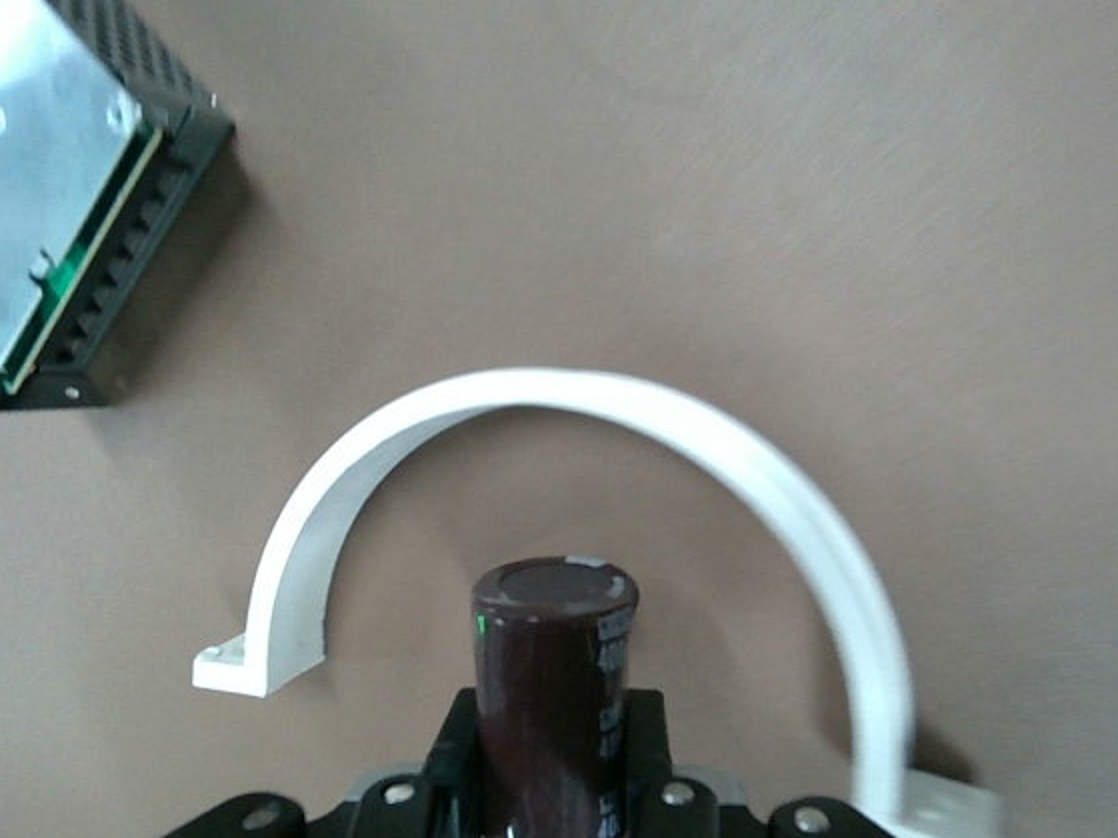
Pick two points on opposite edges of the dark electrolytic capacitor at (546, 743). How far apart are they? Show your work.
True size ≈ 2.4 cm
Edge pixels: (483, 743), (623, 743)
Size in pixels = 623 − 483 = 140 px
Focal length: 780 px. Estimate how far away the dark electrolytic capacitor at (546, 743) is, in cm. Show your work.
Distance = focal length × true size / size in pixels = 780 × 2.4 / 140 = 13.4 cm
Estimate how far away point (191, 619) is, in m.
0.240
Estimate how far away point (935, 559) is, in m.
0.166
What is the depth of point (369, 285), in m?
0.204
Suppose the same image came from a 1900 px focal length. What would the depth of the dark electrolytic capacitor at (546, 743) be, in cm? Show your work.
Distance = focal length × true size / size in pixels = 1900 × 2.4 / 140 = 32.6 cm
